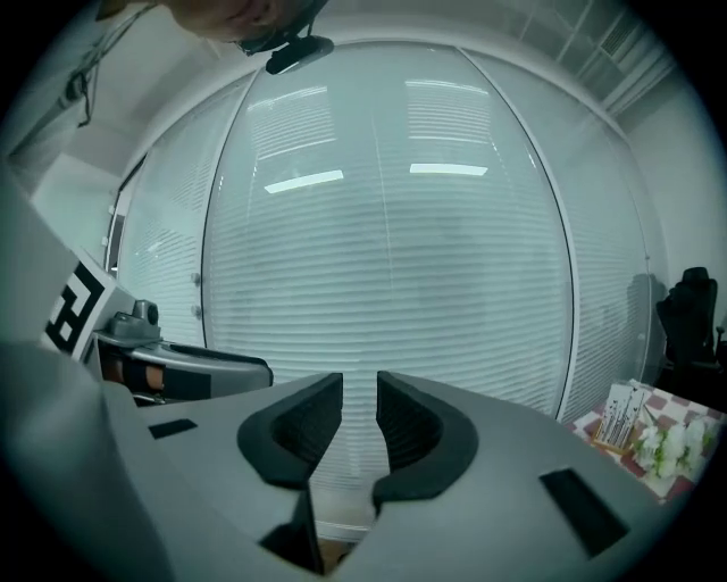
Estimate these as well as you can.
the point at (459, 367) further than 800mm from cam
No

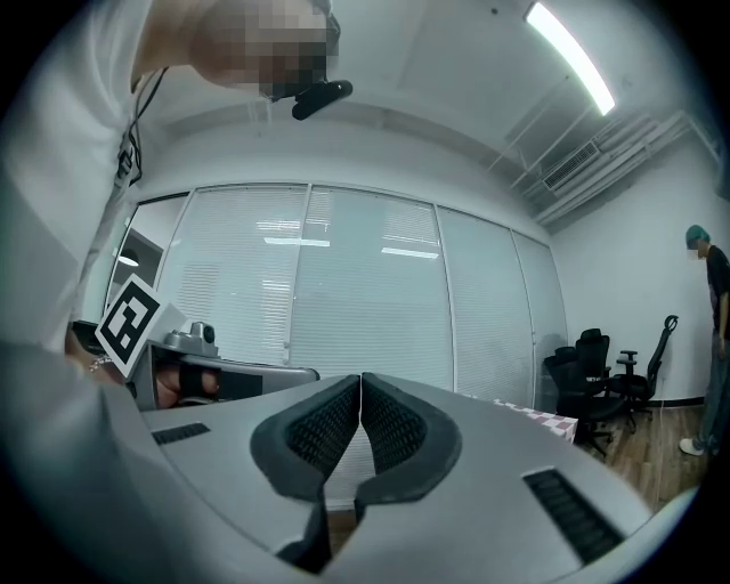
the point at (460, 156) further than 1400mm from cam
Yes

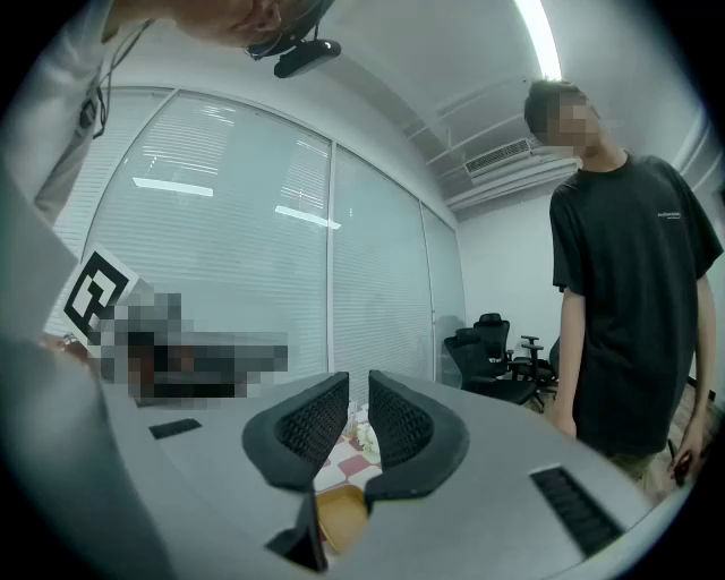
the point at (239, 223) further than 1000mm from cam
No

